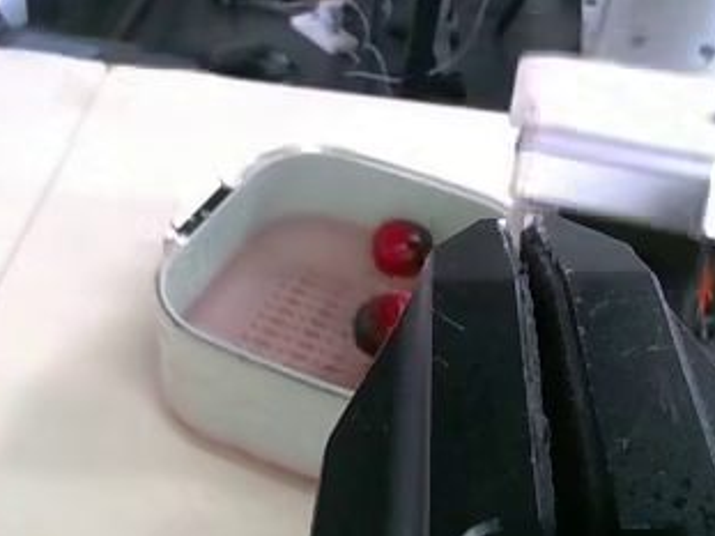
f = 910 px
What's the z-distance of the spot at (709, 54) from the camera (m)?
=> 0.240 m
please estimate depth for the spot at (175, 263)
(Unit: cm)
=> 38.1 cm
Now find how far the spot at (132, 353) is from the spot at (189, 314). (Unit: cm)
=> 3.7 cm
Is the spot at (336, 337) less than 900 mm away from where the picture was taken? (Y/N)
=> Y
